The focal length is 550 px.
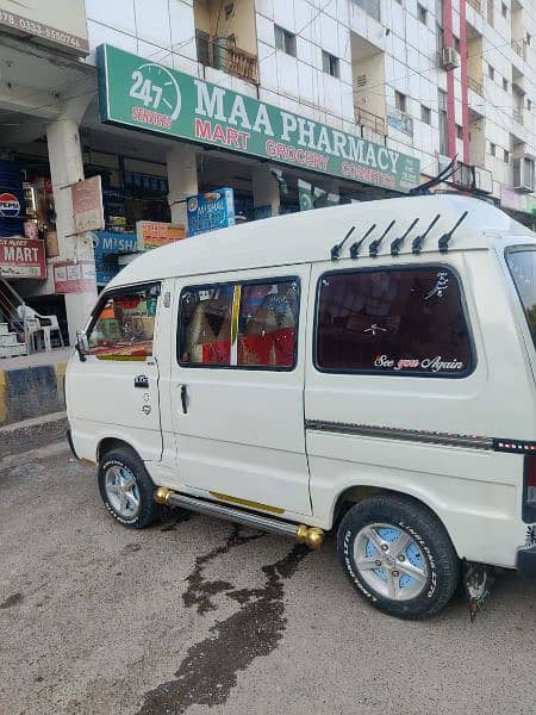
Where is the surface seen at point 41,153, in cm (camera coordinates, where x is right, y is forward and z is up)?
(-609, 1471, 548)

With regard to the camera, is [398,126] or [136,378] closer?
[136,378]

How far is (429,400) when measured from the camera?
2.65 metres

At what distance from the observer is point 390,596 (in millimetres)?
2977

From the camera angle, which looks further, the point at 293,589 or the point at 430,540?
the point at 293,589

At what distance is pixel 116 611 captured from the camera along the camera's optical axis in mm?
3250

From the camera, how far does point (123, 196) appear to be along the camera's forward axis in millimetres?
15734

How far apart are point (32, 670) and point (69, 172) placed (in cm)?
1116

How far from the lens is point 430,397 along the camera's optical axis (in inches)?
104

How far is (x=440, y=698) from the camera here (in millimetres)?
2396

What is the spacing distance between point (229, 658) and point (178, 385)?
172 centimetres

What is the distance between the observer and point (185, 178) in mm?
13977

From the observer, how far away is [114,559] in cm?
391

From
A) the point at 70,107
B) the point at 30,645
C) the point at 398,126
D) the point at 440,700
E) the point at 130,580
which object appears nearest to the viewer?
the point at 440,700

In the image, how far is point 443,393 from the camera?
2.61 metres

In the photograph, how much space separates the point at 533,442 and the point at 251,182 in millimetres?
18220

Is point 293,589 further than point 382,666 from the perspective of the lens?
Yes

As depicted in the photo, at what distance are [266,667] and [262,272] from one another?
7.01 ft

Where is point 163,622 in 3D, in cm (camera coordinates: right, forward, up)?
(-59, 311, -150)

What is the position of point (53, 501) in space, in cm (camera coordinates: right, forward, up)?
(-204, 521, -136)

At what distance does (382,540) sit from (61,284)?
11.5 metres

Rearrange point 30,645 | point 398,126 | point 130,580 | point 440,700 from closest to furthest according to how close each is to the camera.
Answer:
1. point 440,700
2. point 30,645
3. point 130,580
4. point 398,126

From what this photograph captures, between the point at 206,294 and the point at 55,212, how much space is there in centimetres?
1083
